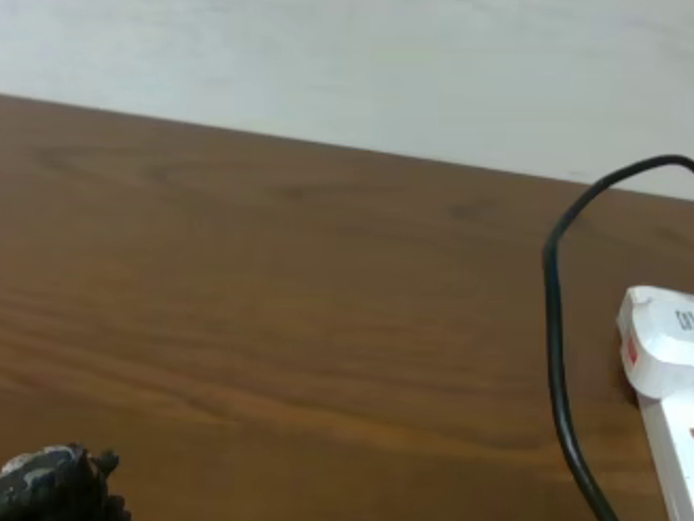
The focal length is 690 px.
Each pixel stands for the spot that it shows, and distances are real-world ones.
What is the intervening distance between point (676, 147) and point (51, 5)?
552mm

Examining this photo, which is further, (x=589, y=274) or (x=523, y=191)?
(x=523, y=191)

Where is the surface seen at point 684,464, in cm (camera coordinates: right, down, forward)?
(15.2, 9.2, 29.3)

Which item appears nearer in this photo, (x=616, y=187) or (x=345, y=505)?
(x=345, y=505)

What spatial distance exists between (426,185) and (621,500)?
0.331 metres

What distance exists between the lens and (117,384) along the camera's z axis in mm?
357

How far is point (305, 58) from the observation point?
1.939 feet

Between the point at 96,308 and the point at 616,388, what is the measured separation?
0.976 ft

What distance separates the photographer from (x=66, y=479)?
0.091 meters

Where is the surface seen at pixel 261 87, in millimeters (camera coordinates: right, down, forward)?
(-73, -151, 612)

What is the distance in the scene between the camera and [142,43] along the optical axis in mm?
613

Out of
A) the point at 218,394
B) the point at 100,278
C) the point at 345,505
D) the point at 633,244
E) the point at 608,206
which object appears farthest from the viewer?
the point at 608,206

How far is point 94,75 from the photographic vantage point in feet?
2.094

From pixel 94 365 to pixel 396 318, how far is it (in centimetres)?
16.6

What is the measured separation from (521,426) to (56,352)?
24.3 cm

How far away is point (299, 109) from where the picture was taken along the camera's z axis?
617mm

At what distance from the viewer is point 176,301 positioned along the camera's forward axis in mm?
419

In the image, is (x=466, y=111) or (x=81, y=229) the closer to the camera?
(x=81, y=229)

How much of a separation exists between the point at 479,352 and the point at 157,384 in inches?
6.85

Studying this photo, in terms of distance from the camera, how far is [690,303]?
14.09 inches

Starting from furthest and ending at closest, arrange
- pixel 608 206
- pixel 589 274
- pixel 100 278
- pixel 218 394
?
pixel 608 206
pixel 589 274
pixel 100 278
pixel 218 394

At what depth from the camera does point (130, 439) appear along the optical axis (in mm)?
326

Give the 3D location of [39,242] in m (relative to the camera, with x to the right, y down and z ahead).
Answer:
(-0.195, -0.012, 0.465)
